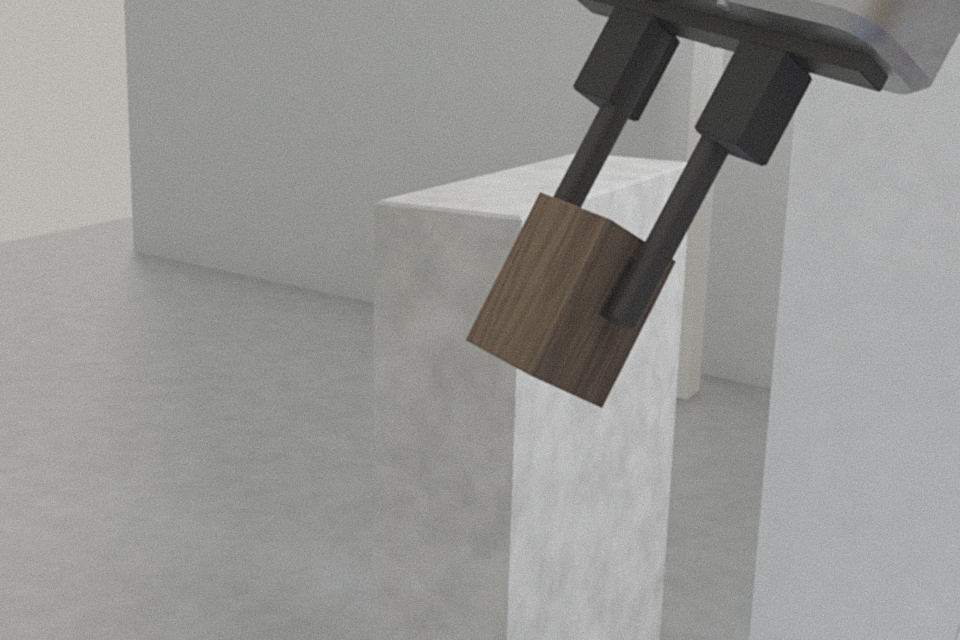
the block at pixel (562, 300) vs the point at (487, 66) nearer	block at pixel (562, 300)
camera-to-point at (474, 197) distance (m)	1.52
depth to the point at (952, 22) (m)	0.40
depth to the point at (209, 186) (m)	5.15
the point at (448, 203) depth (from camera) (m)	1.47
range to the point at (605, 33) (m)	0.46
